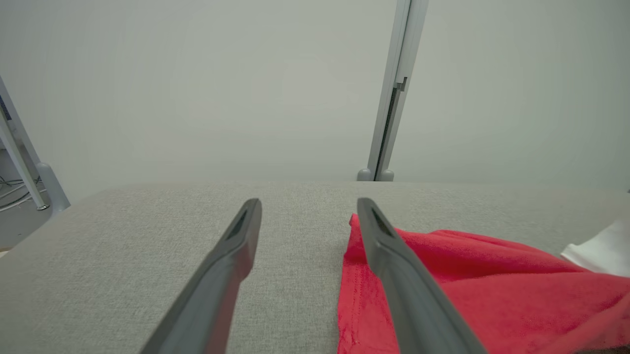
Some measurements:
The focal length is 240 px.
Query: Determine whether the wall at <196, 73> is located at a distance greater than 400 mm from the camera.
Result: yes
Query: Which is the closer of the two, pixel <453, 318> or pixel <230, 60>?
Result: pixel <453, 318>
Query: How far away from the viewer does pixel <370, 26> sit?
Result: 560 mm
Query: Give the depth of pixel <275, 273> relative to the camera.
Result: 227 mm
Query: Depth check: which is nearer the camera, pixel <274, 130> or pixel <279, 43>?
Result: pixel <279, 43>
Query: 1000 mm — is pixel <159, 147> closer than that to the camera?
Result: yes
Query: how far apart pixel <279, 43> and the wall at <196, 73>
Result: 218 mm
